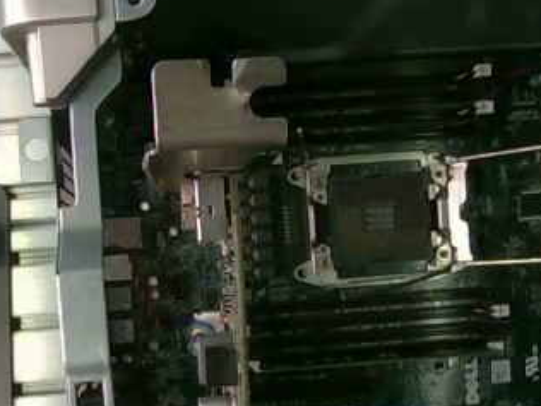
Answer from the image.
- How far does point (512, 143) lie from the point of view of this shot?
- roughly 16.5 in
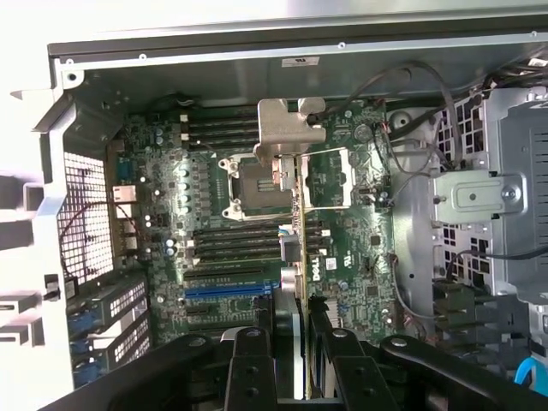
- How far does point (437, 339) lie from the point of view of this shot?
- roughly 13.5 in
